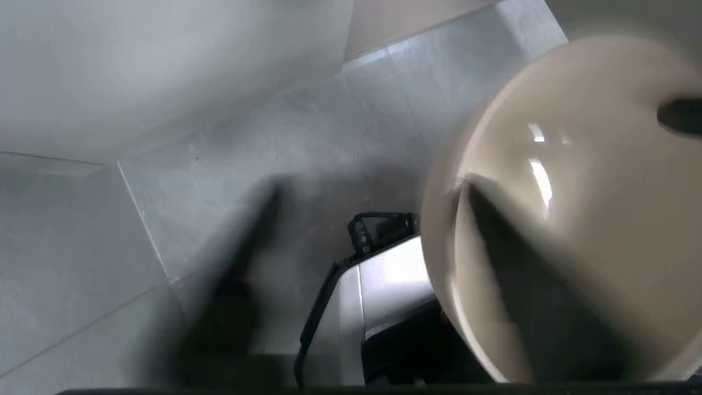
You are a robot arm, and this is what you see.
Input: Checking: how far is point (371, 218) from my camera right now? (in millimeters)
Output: 529 millimeters
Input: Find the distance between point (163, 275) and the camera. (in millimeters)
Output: 685 millimeters
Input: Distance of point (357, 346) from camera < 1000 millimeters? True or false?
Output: true
